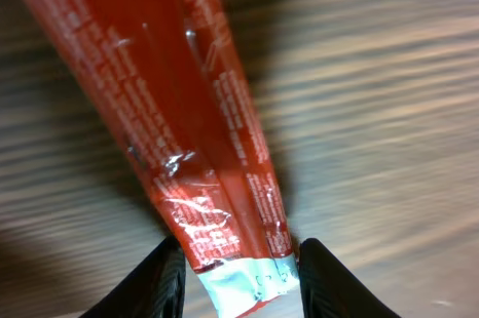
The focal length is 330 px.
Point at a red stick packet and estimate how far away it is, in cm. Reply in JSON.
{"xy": [123, 3], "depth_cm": 5.6}
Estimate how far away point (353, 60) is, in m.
0.08
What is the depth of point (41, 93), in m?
0.07
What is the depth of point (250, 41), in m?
0.07
